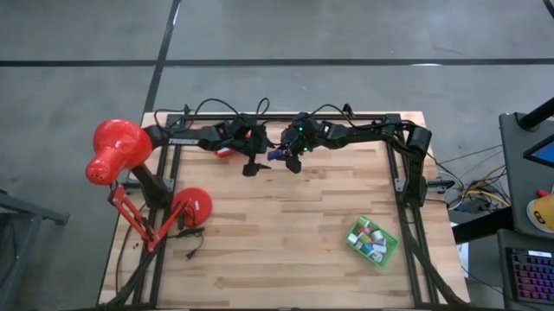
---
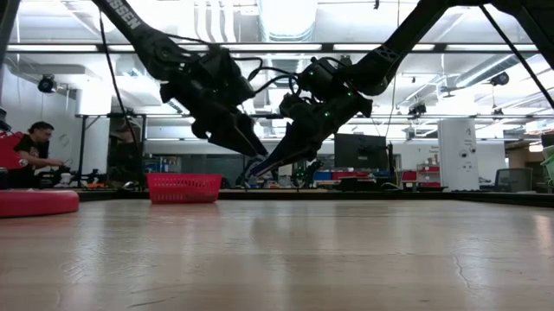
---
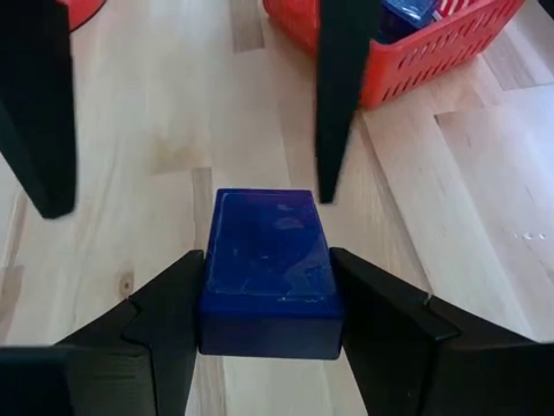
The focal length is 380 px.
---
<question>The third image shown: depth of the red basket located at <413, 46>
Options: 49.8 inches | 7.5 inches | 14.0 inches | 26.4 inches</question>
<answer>7.5 inches</answer>
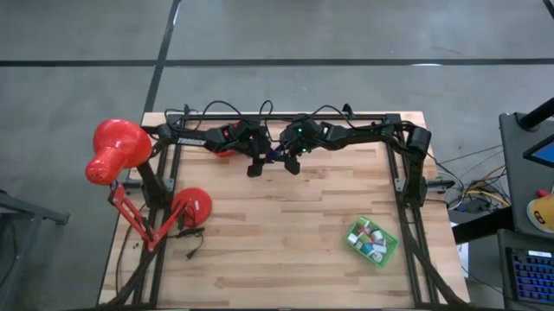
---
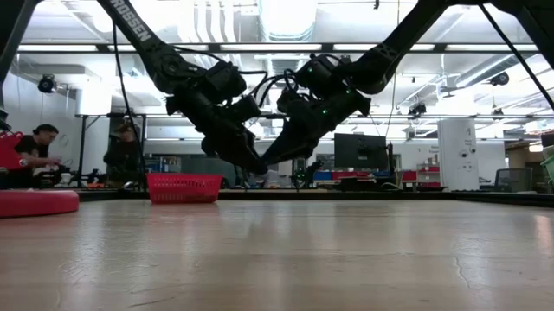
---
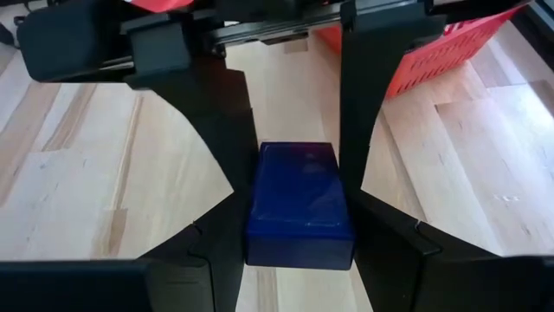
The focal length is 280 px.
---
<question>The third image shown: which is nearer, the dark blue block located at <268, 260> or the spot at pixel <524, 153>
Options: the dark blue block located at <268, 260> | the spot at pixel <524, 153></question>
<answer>the dark blue block located at <268, 260></answer>
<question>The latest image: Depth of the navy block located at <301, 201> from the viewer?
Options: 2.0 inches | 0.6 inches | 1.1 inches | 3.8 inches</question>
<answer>3.8 inches</answer>
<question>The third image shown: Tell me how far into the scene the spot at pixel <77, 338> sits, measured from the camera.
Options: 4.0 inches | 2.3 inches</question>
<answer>2.3 inches</answer>
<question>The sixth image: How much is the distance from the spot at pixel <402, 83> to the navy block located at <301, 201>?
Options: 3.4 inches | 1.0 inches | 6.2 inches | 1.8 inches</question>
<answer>6.2 inches</answer>
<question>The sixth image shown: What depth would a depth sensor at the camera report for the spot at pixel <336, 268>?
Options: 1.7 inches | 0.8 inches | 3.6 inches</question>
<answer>3.6 inches</answer>
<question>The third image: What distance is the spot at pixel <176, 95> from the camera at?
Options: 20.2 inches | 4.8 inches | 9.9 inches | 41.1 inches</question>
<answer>9.9 inches</answer>
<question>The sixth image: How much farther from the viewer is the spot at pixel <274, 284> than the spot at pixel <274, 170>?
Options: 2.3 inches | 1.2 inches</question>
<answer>2.3 inches</answer>
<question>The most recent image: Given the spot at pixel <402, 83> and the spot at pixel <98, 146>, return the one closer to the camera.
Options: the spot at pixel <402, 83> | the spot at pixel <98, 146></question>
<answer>the spot at pixel <402, 83></answer>
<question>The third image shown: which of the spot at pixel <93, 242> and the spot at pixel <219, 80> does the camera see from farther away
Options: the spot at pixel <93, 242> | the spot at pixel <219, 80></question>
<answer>the spot at pixel <219, 80></answer>
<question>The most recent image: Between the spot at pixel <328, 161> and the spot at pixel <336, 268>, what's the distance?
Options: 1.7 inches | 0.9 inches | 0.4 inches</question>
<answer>1.7 inches</answer>
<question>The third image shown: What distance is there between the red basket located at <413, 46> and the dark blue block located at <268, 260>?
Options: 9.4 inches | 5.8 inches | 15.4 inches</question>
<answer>5.8 inches</answer>
